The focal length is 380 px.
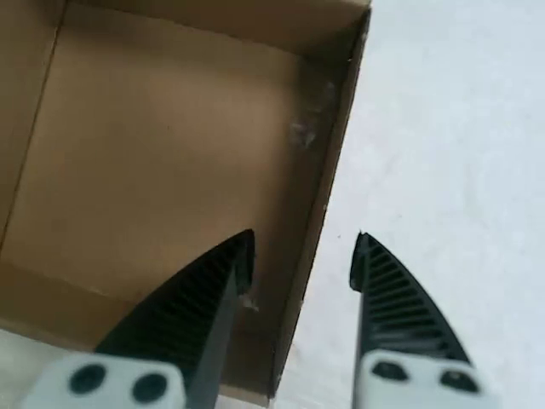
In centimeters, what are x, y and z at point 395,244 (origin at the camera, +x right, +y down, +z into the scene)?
(6.3, 2.1, 20.8)

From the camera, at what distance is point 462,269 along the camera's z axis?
0.672 feet

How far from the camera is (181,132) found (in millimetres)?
212

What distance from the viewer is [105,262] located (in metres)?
0.210

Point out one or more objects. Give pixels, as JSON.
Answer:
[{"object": "wall", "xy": [332, 170]}]

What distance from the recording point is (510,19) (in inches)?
8.47

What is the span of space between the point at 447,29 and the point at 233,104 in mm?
126

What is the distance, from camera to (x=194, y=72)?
8.41 inches

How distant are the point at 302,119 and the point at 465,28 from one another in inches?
4.12

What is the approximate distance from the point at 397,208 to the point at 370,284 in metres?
0.111

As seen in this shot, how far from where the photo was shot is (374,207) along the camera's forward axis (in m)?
0.209

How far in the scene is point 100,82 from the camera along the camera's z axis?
21.5 cm

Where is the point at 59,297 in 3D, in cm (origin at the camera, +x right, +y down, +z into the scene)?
(-11.2, 4.7, 19.5)

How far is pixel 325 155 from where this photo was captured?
0.206 meters

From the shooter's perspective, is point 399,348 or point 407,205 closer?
point 399,348

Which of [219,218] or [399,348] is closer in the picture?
[399,348]

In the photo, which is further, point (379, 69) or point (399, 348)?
point (379, 69)

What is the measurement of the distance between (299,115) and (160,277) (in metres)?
0.116
